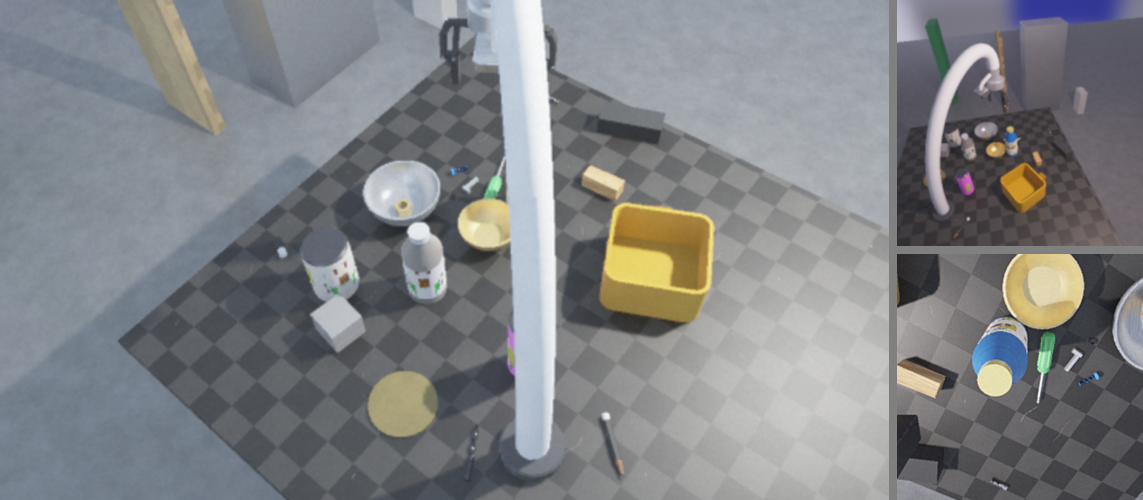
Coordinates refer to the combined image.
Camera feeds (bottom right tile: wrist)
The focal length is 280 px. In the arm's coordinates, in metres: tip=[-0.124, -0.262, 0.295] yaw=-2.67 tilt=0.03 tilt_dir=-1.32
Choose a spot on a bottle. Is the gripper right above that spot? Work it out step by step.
Bottle: at (1000, 354)
Going straight down, the gripper lands at: (1033, 315)
Error right in the picture ≈ -0.034 m
Error up in the picture ≈ -0.016 m
Picture right, in the arm's axes = (cos(yaw), sin(yaw)) = (cos(-2.67), sin(-2.67)) = (-0.891, -0.454)
Picture up, in the arm's axes = (-sin(yaw), cos(yaw)) = (0.454, -0.891)
Move = error right × picture right + error up × picture up = -0.034 × (-0.891, -0.454) + (-0.016) × (0.454, -0.891) = (0.023, 0.030) m
Target = tip + move = (-0.124, -0.262) + (0.023, 0.030) = (-0.101, -0.232) m
Length of the move = √(0.023² + 0.030²) = 0.038 m
Lined up (within 0.02 m)? 0.038 ≥ 0.02, so no
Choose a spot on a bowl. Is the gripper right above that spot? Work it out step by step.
Bowl: at (1043, 286)
Going straight down, the gripper lands at: (1033, 315)
Error right in the picture ≈ 0.013 m
Error up in the picture ≈ 0.037 m
Picture right, in the arm's axes = (cos(yaw), sin(yaw)) = (cos(-2.67), sin(-2.67)) = (-0.891, -0.454)
Picture up, in the arm's axes = (-sin(yaw), cos(yaw)) = (0.454, -0.891)
Move = error right × picture right + error up × picture up = 0.013 × (-0.891, -0.454) + 0.037 × (0.454, -0.891) = (0.005, -0.039) m
Target = tip + move = (-0.124, -0.262) + (0.005, -0.039) = (-0.119, -0.301) m
Length of the move = √(0.005² + (-0.039)²) = 0.039 m
Lined up (within 0.02 m)? 0.039 ≥ 0.02, so no
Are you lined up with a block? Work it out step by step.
Block: at (918, 378)
Going straight down, the gripper lands at: (1033, 315)
Error right in the picture ≈ -0.162 m
Error up in the picture ≈ -0.088 m
Picture right, in the arm's axes = (cos(yaw), sin(yaw)) = (cos(-2.67), sin(-2.67)) = (-0.891, -0.454)
Picture up, in the arm's axes = (-sin(yaw), cos(yaw)) = (0.454, -0.891)
Move = error right × picture right + error up × picture up = -0.162 × (-0.891, -0.454) + (-0.088) × (0.454, -0.891) = (0.104, 0.152) m
Target = tip + move = (-0.124, -0.262) + (0.104, 0.152) = (-0.020, -0.110) m
Length of the move = √(0.104² + 0.152²) = 0.184 m
Lined up (within 0.02 m)? 0.184 ≥ 0.02, so no
